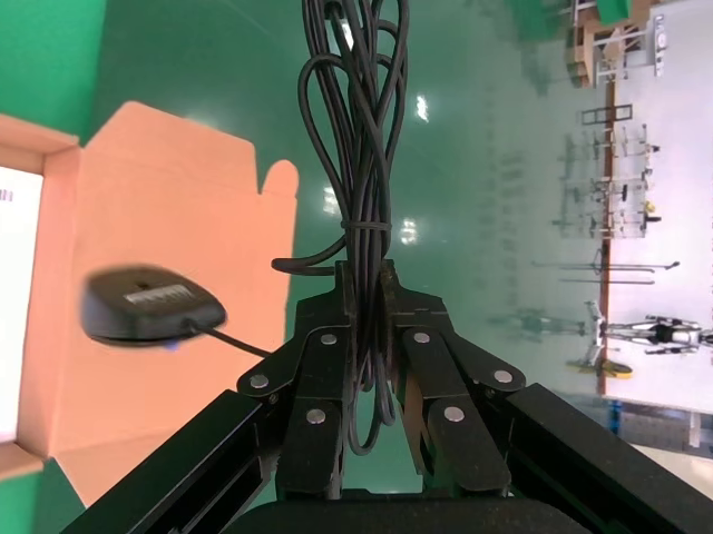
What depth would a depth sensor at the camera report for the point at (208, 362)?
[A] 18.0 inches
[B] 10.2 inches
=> A
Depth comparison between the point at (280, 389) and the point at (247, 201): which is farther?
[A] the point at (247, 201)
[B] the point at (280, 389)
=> A
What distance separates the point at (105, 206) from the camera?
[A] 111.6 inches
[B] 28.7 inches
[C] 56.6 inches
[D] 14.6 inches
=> D
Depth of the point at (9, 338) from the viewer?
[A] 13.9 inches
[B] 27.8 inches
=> A
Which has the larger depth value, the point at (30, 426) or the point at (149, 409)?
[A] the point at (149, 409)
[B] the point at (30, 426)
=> A
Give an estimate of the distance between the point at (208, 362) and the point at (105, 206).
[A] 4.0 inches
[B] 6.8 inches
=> B
